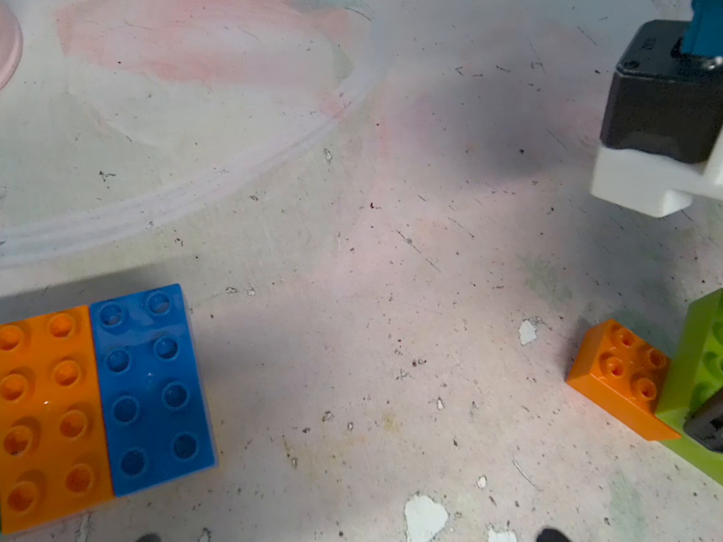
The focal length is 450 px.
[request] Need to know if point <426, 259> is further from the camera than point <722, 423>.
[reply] yes
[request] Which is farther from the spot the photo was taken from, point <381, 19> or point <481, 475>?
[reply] point <381, 19>
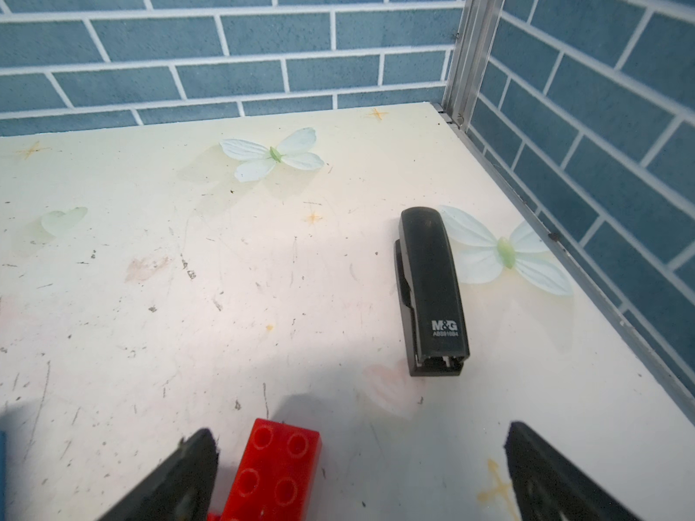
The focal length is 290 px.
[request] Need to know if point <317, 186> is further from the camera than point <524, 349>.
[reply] yes
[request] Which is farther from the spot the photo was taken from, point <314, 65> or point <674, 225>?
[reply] point <314, 65>
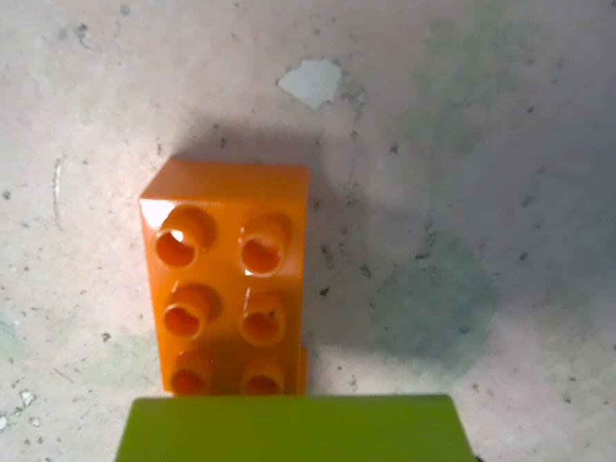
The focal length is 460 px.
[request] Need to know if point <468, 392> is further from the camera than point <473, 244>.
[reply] yes
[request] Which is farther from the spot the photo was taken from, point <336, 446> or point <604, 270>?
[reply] point <604, 270>
